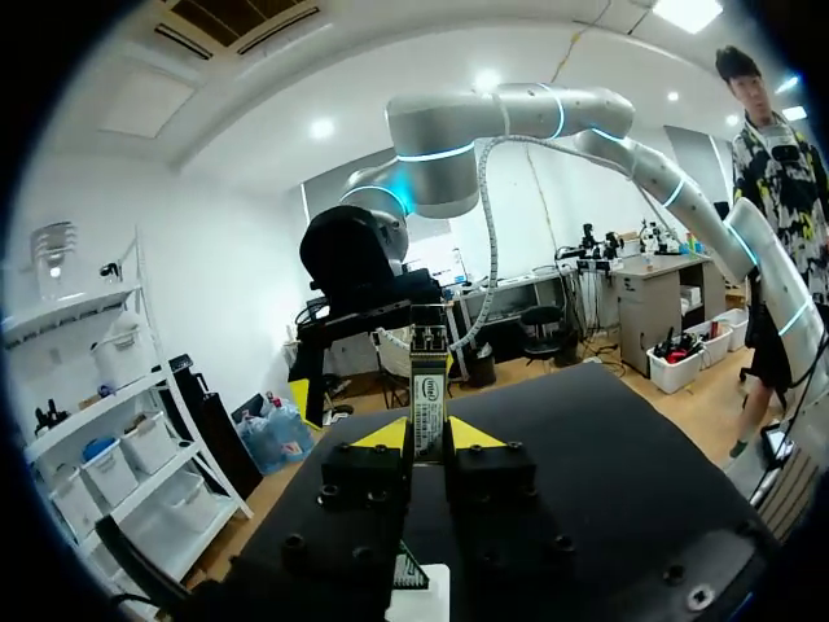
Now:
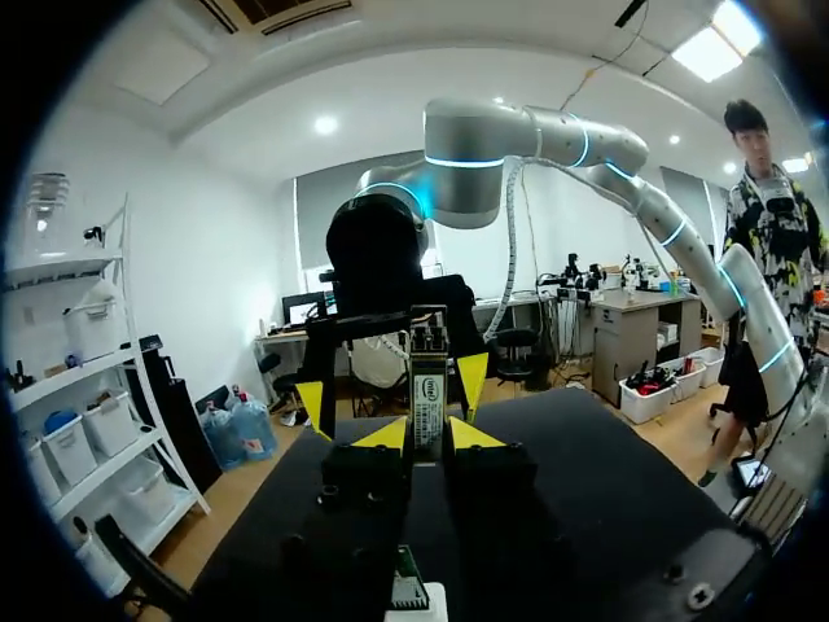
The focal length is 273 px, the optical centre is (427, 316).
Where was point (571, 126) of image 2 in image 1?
[542, 98]
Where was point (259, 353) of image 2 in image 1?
[290, 357]
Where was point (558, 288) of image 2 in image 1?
[578, 260]
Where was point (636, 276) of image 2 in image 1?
[654, 240]
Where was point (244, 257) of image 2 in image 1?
[262, 267]
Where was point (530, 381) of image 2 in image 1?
[559, 357]
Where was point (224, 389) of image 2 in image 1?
[259, 397]
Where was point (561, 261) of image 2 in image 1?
[577, 232]
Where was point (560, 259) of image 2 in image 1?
[576, 231]
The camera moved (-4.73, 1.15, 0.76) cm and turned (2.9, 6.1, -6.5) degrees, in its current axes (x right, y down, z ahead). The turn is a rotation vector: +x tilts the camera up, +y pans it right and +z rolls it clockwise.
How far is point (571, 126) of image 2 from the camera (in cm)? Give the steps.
Same point in image 1: (542, 98)
Lens distortion: too large to triangulate
Estimated depth ≈ 27.8 cm
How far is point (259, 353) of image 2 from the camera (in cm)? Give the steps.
Same point in image 1: (290, 357)
Lens distortion: too large to triangulate
Estimated depth ≈ 242.2 cm
